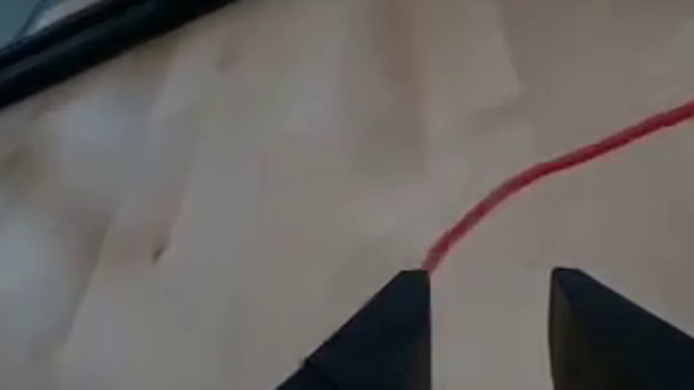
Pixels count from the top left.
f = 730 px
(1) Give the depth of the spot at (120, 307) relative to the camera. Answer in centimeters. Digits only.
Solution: 32.7
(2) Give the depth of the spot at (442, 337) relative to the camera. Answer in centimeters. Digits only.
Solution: 23.2
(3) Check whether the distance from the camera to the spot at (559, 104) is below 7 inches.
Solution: No.
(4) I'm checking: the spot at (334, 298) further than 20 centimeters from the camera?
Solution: Yes.
